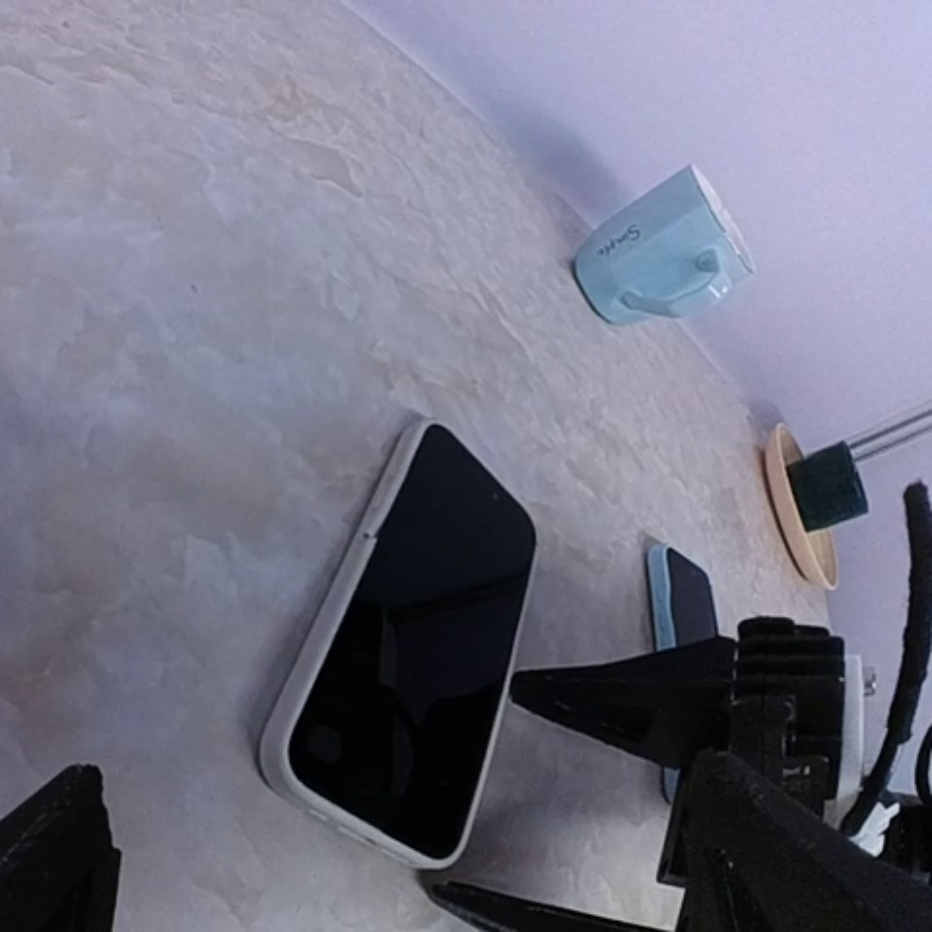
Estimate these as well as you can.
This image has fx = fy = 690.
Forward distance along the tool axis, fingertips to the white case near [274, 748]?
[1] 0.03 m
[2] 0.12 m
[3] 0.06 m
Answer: 3
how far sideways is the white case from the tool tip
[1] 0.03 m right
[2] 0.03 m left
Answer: 2
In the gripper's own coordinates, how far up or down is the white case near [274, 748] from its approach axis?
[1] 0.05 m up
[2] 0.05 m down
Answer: 2
